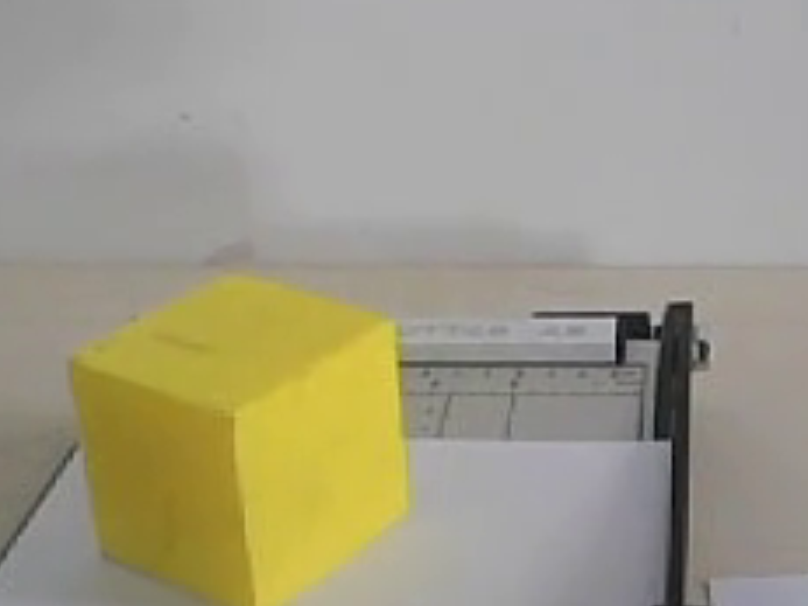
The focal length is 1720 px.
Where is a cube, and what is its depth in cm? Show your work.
Location: (246, 404)
Edge pixels: (84, 460), (405, 435)
Span in pixels = √((405 - 84)² + (460 - 435)²) = 322 px
True span ≈ 8.3 cm
Depth = focal length · true span / span in pixels = 1720 · 8.3 / 322 = 44.3 cm
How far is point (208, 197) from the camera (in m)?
0.707
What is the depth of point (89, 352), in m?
0.439
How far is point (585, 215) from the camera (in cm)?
69.1
